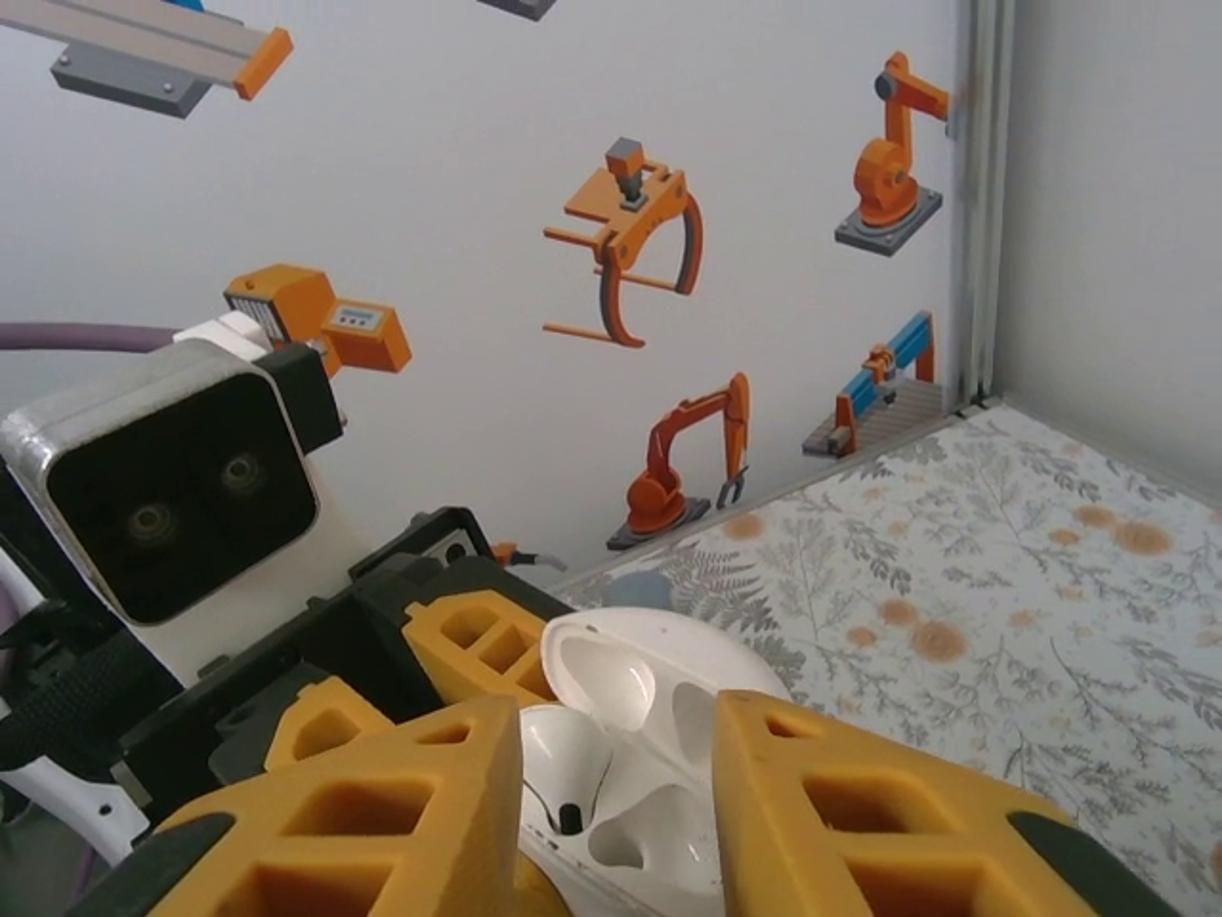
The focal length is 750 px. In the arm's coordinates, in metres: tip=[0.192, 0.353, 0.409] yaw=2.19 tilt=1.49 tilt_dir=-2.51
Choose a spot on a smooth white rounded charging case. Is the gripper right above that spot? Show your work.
Smooth white rounded charging case: at (638, 677)
Where the gripper would land: (649, 833)
Gap right in the image ≈ 0.001 m
Gap up in the image ≈ 0.020 m
Image right, in the arm's axes = (cos(yaw), sin(yaw)) = (cos(2.19), sin(2.19)) = (-0.580, 0.814)
Image up, in the arm's axes = (-sin(yaw), cos(yaw)) = (-0.814, -0.580)
Move = gap right * image right + gap up * image up = 0.001 * (-0.580, 0.814) + 0.020 * (-0.814, -0.580) = (-0.017, -0.011) m
Goal = tip + move = (0.192, 0.353) + (-0.017, -0.011) = (0.175, 0.342) m
Distance to move = sqrt((-0.017)^2 + (-0.011)^2) = 0.02025 m
Lined up (within 0.02 m)? 0.02025 >= 0.02, so no
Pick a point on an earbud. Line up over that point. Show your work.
Earbud: at (566, 749)
Where the gripper would land: (649, 833)
Gap right in the image ≈ -0.011 m
Gap up in the image ≈ 0.010 m
Image right, in the arm's axes = (cos(yaw), sin(yaw)) = (cos(2.19), sin(2.19)) = (-0.580, 0.814)
Image up, in the arm's axes = (-sin(yaw), cos(yaw)) = (-0.814, -0.580)
Move = gap right * image right + gap up * image up = -0.011 * (-0.580, 0.814) + 0.010 * (-0.814, -0.580) = (-0.002, -0.015) m
Goal = tip + move = (0.192, 0.353) + (-0.002, -0.015) = (0.190, 0.338) m
Distance to move = sqrt((-0.002)^2 + (-0.015)^2) = 0.015 m
Lined up before moving (within 0.02 m)? 0.015 < 0.02, so yes
